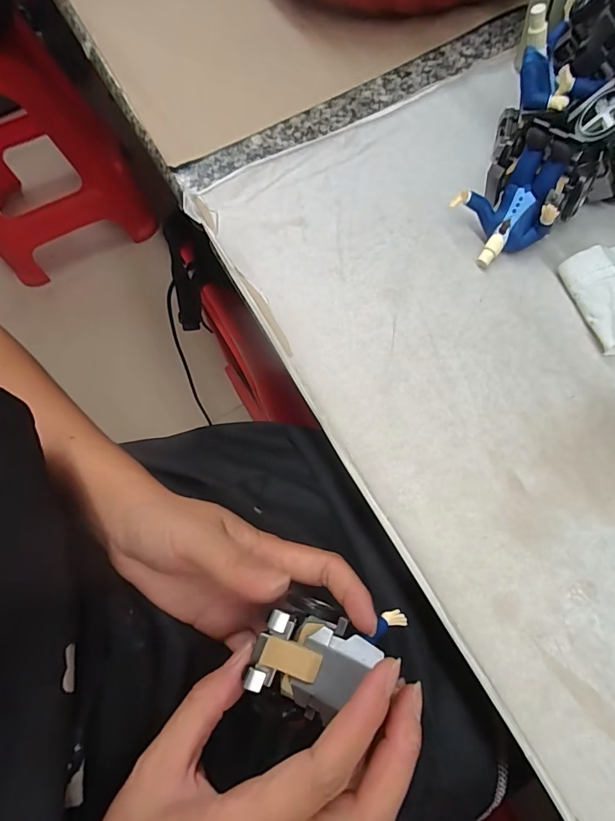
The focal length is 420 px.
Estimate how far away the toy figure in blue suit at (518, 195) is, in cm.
22.3
